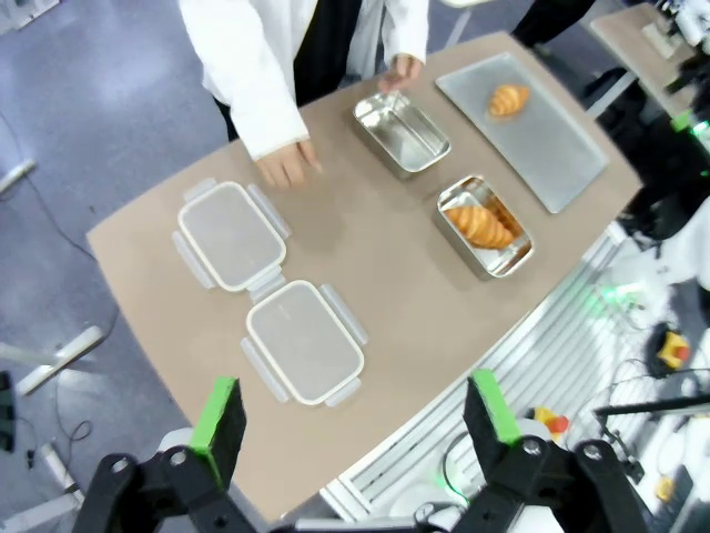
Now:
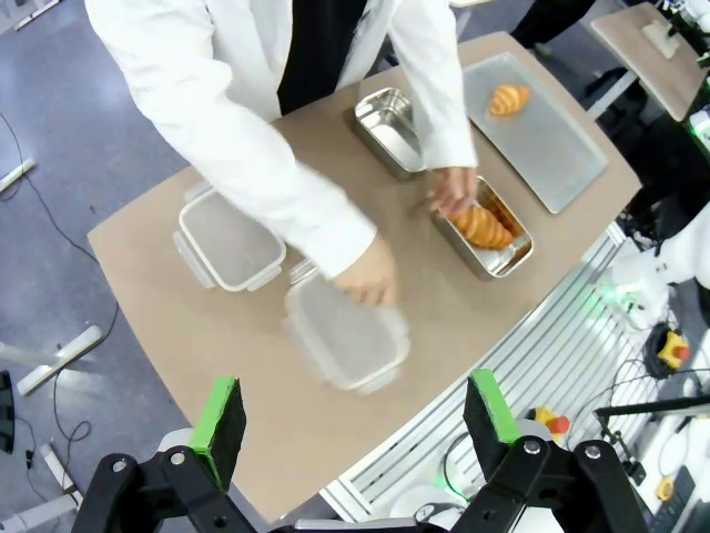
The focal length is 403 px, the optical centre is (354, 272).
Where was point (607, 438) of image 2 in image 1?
[606, 437]
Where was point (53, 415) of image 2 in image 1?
[54, 415]
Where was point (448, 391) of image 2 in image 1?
[448, 390]
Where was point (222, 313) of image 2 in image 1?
[222, 313]
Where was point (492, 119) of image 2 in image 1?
[491, 119]
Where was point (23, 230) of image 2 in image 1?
[23, 230]
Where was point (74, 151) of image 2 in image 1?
[74, 151]
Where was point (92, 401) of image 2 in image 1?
[93, 401]
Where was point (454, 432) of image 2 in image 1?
[453, 431]
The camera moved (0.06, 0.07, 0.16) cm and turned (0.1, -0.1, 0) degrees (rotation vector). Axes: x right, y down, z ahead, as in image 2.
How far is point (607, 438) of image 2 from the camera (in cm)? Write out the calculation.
Same point in image 1: (606, 437)
Lens distortion: too large to triangulate
Estimated depth ≈ 78.8 cm
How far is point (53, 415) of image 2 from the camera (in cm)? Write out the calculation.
Same point in image 1: (54, 415)
Lens distortion: too large to triangulate
Estimated depth ≈ 125.0 cm
